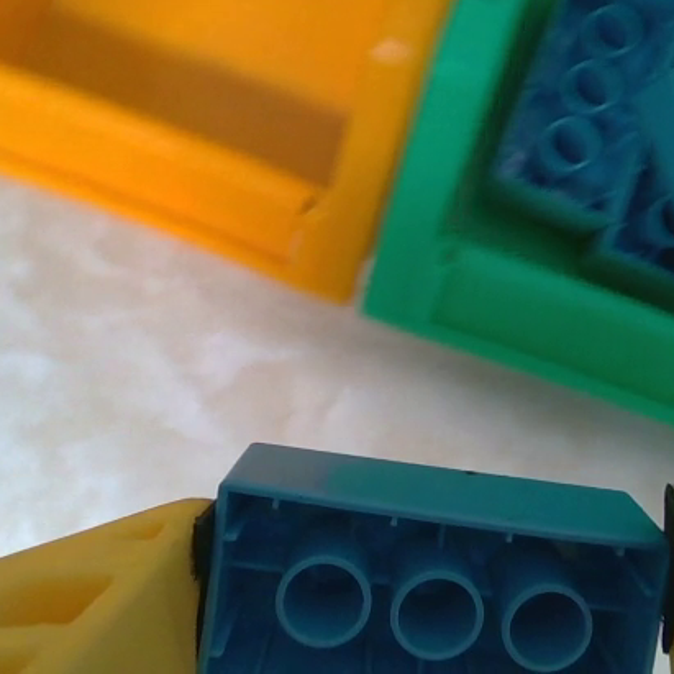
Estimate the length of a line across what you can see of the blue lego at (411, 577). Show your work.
Actual size ≈ 5.9 cm
Endpoints: (214, 556), (662, 605)
Size in the image = √((662 − 214)² + (605 − 556)²) = 451 px
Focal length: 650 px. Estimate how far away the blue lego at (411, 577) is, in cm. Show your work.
Depth = focal length × actual size ÷ size in the image = 650 × 5.9 ÷ 451 = 8.5 cm
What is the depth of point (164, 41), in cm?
17.7
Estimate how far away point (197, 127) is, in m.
0.18
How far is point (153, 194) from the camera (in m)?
0.14
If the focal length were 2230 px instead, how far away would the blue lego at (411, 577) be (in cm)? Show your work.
Depth = focal length × actual size ÷ size in the image = 2230 × 5.9 ÷ 451 = 29.2 cm
